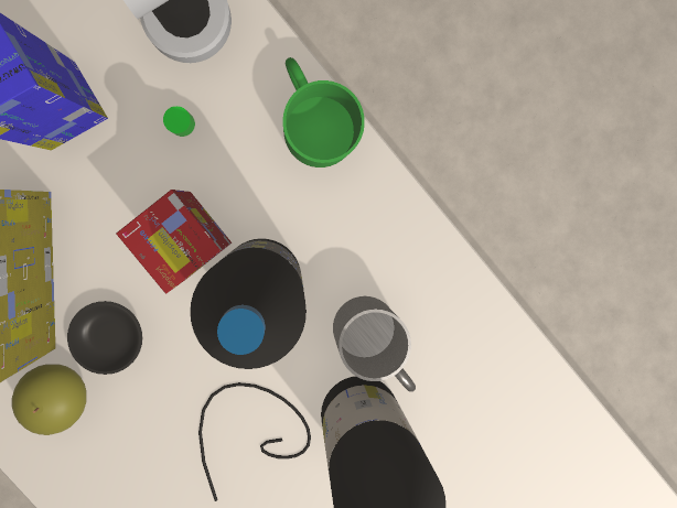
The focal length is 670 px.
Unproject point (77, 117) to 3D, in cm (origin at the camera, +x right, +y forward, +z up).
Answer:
(-25.6, 64.9, 13.4)

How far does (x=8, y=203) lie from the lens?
60.6 centimetres

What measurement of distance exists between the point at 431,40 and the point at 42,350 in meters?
1.145

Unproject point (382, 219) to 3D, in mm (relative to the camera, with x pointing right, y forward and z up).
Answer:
(48, 744, 38)

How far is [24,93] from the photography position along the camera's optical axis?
1.685ft

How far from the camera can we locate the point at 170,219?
1.995ft

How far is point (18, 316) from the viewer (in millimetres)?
628

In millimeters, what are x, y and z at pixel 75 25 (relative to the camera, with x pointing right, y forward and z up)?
(-281, 705, 244)

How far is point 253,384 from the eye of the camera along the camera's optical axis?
745mm

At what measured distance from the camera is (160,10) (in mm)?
585

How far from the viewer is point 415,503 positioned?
1.604ft

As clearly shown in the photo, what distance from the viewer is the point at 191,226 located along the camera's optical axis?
61.0 centimetres

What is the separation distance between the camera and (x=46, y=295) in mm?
702
